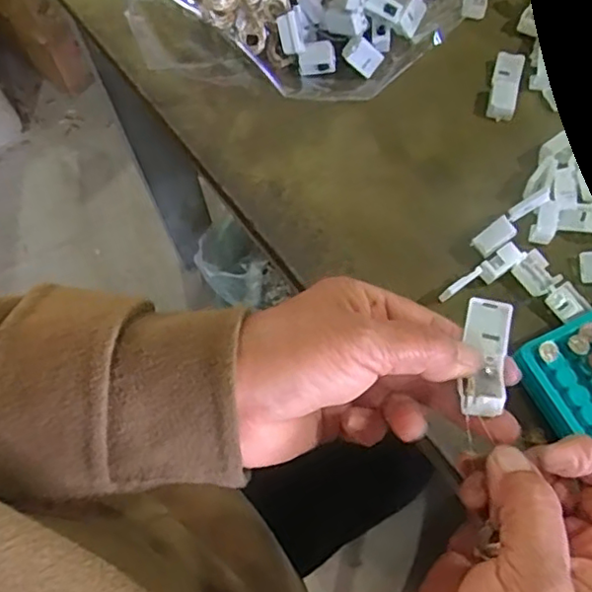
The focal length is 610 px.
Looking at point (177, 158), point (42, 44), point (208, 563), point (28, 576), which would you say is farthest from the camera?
point (42, 44)

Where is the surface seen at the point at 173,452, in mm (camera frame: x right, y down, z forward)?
(-48, 61, 240)

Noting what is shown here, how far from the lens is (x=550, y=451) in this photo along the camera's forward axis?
240 millimetres

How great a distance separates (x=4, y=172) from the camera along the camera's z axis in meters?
1.261

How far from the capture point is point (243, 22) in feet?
1.379

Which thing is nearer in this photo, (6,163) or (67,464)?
(67,464)

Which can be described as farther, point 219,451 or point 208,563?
point 208,563

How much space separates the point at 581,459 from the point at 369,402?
0.292 feet

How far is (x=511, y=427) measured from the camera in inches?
10.11

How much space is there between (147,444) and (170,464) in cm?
1.2

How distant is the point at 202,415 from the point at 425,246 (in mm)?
215

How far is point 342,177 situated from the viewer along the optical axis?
0.413 metres

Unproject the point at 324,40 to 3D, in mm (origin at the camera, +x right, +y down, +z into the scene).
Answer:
(20, -181, 434)

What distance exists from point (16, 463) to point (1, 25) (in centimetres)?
133.3

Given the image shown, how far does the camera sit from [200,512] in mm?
439

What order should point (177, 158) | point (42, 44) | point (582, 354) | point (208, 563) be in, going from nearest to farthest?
point (582, 354) → point (208, 563) → point (177, 158) → point (42, 44)

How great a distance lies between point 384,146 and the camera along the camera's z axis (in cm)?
42.7

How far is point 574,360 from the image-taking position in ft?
1.113

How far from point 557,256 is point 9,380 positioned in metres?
0.322

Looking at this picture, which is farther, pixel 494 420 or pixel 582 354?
pixel 582 354

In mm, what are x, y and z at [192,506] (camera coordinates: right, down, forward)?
(-74, 152, 441)

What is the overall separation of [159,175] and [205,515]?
0.589m

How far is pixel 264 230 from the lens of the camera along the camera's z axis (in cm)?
40.3
